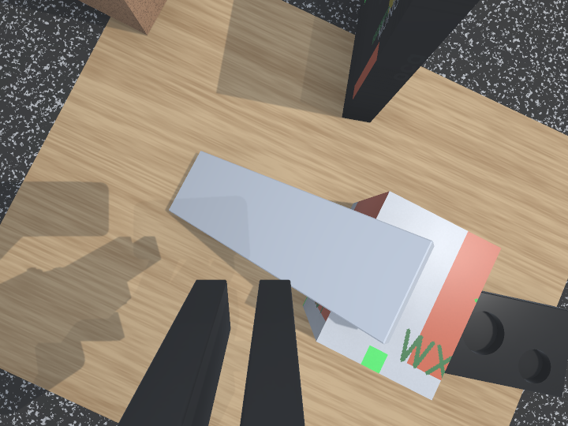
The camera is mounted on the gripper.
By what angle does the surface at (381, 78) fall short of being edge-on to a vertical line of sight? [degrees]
roughly 0°
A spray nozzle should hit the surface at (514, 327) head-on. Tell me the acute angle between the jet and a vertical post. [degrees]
roughly 0°
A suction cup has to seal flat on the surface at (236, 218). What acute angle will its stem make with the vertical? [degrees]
roughly 34°
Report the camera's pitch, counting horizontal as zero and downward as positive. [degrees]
roughly 86°
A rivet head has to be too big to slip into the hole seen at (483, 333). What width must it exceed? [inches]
roughly 1 in
